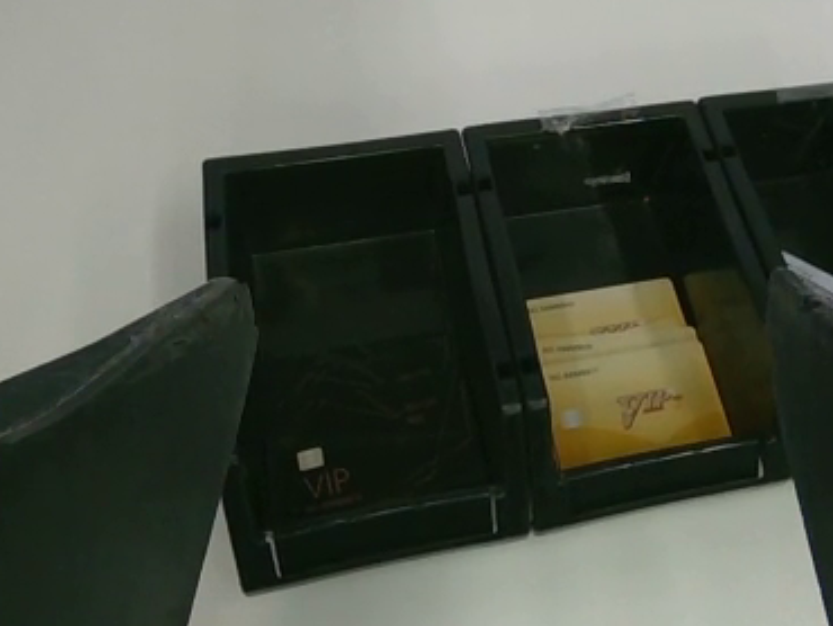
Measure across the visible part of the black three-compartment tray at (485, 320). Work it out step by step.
Physical size: about 18.0 cm
Edges: (594, 115), (644, 506)
Size in the image = sqrt((644 - 594)^2 + (506 - 115)^2) = 394 px
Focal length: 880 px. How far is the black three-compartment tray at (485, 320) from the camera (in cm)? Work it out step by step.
Depth = focal length * physical size / size in the image = 880 * 18.0 / 394 = 40.2 cm
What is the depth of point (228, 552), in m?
0.38
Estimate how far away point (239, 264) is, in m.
0.41
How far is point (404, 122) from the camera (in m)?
0.52
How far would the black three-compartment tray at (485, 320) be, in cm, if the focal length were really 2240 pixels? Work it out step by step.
Depth = focal length * physical size / size in the image = 2240 * 18.0 / 394 = 102.3 cm
